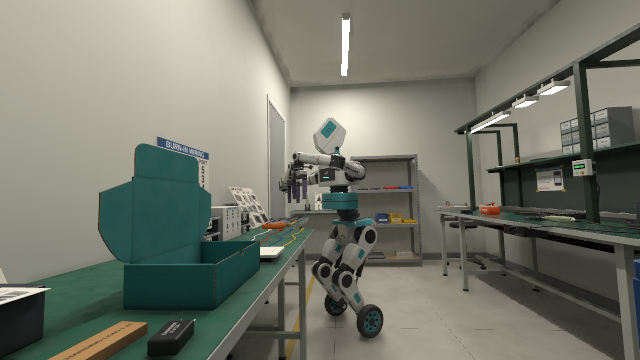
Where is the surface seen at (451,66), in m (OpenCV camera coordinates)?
(1.812, -1.564, 3.609)

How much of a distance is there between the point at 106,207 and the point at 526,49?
385.9 centimetres

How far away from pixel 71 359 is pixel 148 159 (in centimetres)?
33.4

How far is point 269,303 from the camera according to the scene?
7.753 feet

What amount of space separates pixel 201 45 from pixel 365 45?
215.8cm

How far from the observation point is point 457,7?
2470 millimetres

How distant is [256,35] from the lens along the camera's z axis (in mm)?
2472

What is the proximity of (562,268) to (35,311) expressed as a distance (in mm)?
3481

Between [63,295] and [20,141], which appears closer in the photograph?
[63,295]

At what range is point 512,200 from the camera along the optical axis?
2.93 metres

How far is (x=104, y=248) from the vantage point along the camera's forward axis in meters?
0.82

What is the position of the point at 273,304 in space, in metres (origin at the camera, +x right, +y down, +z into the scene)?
(-0.415, 1.112, 2.339)

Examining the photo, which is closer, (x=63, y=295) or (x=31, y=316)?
(x=31, y=316)

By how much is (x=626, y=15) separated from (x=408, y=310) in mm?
2696

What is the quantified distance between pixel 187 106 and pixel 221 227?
63.8cm

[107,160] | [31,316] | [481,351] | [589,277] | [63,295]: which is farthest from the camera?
[589,277]

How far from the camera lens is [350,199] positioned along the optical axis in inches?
71.76

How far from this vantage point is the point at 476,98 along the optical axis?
392.2cm

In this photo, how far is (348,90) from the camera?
13.396 feet

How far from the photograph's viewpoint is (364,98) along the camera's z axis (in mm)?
4055

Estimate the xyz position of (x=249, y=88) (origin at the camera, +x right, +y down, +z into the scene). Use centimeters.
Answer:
(-60.1, -78.0, 223.1)

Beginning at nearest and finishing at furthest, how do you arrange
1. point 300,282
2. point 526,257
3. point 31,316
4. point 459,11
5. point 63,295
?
point 31,316 < point 63,295 < point 300,282 < point 459,11 < point 526,257
